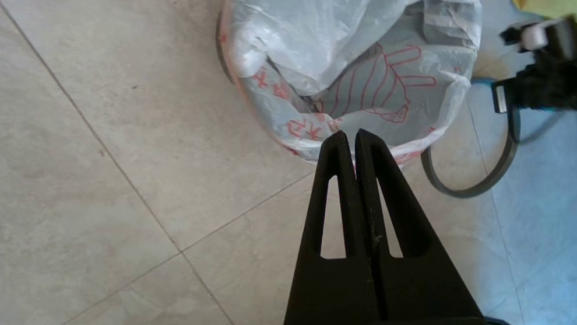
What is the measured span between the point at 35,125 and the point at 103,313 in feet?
0.99

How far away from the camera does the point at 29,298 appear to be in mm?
575

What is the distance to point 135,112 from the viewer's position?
0.55 meters

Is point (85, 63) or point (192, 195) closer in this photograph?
point (85, 63)

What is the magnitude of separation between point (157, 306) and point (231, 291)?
0.393ft

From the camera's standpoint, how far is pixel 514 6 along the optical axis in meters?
0.70

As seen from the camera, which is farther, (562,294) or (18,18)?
(562,294)

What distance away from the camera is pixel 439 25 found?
0.38 meters

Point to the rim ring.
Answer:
(502,167)

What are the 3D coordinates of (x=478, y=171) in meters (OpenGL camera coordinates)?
(0.411, -0.020, -0.783)

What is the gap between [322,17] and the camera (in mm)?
338

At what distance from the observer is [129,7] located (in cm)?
52.1

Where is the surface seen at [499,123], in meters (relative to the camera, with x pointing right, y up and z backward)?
(0.451, 0.084, -0.768)

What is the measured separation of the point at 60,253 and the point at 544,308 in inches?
45.63

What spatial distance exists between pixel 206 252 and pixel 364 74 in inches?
15.64

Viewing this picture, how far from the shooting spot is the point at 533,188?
857mm

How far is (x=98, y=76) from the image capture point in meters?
0.53

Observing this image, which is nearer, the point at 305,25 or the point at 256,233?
the point at 305,25
